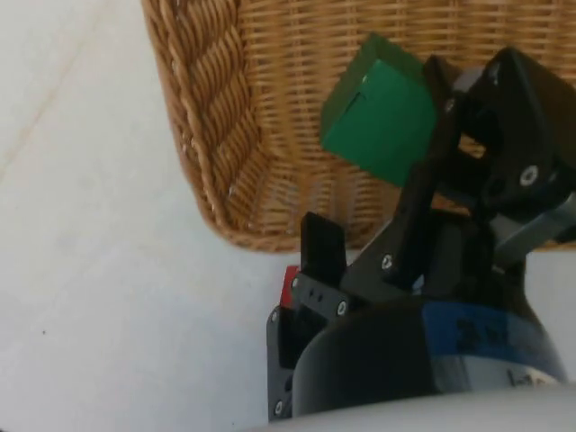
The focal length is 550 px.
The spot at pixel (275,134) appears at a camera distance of thirty-three centimetres.
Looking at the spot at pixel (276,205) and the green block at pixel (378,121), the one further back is the spot at pixel (276,205).
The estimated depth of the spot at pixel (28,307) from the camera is forty-five centimetres.
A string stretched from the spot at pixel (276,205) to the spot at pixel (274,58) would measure eight centimetres.
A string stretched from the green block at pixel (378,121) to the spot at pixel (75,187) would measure twenty-three centimetres.
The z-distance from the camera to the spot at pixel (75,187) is thirty-eight centimetres.
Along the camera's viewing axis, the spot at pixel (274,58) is thirty centimetres out.
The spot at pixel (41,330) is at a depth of forty-six centimetres.
